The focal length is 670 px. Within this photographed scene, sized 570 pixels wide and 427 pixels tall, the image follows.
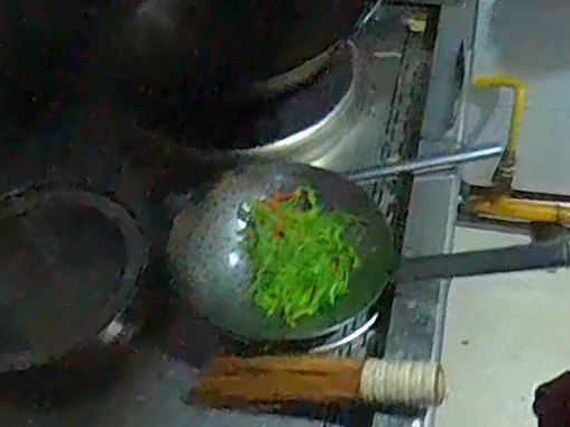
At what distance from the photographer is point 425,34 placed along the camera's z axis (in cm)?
128.9

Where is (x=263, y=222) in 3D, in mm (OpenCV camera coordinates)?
(-31, 13, 942)

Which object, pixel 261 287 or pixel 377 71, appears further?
pixel 377 71

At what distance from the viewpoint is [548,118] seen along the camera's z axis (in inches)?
59.07

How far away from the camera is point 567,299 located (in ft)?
2.364

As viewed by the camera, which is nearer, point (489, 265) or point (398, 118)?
point (489, 265)

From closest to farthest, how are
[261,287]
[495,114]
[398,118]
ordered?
1. [261,287]
2. [398,118]
3. [495,114]

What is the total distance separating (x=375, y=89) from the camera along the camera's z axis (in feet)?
3.968

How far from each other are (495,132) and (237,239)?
91.6cm

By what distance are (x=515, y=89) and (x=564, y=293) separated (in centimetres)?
84.9

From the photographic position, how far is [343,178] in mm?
976

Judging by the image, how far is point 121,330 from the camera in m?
0.848

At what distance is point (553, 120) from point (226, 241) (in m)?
0.941

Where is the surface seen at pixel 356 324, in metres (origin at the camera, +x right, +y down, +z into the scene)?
(0.094, 0.147, 0.878)

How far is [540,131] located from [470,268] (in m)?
0.907

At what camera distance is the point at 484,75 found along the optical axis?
144.8 cm

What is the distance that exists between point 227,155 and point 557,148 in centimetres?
95.3

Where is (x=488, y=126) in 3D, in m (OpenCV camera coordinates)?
(0.491, -0.211, 1.583)

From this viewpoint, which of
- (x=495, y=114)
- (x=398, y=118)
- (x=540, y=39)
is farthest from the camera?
(x=495, y=114)

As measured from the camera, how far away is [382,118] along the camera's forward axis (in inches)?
46.25

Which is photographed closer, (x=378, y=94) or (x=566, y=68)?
(x=378, y=94)

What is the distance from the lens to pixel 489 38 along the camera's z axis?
4.456 feet

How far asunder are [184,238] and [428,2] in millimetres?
724
